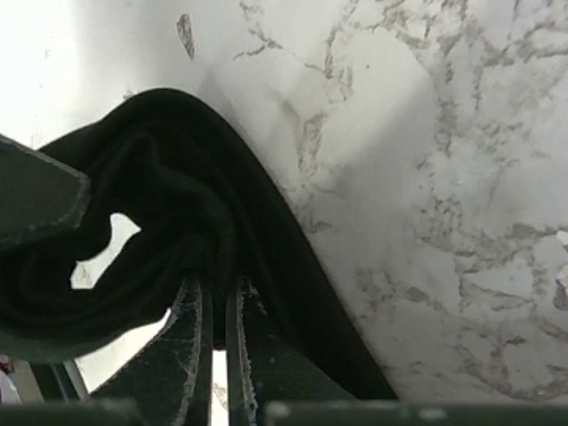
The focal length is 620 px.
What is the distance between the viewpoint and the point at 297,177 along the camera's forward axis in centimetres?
13.0

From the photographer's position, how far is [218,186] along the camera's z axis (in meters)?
0.145

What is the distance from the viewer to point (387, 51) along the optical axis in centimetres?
10.3

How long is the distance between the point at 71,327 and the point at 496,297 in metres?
0.090

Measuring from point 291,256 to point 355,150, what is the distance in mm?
30

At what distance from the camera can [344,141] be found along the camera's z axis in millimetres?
116

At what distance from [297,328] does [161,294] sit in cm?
3.5

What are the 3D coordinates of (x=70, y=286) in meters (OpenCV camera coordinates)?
(-0.052, 0.018, 0.147)

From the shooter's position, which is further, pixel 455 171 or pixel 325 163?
pixel 325 163

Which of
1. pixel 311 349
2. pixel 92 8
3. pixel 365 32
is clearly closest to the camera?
pixel 365 32

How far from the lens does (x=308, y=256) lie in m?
0.131

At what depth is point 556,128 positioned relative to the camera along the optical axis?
85 millimetres

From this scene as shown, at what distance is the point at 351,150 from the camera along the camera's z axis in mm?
116

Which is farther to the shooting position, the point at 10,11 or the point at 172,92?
the point at 10,11

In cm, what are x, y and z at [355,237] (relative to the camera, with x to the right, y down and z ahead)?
(1.4, 0.5, 12.1)

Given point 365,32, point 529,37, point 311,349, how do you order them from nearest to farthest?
point 529,37 → point 365,32 → point 311,349

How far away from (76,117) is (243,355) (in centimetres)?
15.6

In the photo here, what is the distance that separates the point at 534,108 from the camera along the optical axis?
0.086 metres

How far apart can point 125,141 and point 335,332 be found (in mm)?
71

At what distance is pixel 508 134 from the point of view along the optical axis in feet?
0.296

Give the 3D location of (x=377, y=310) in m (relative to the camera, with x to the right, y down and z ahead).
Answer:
(0.018, 0.019, 0.121)

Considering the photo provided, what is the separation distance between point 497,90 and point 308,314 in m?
0.063
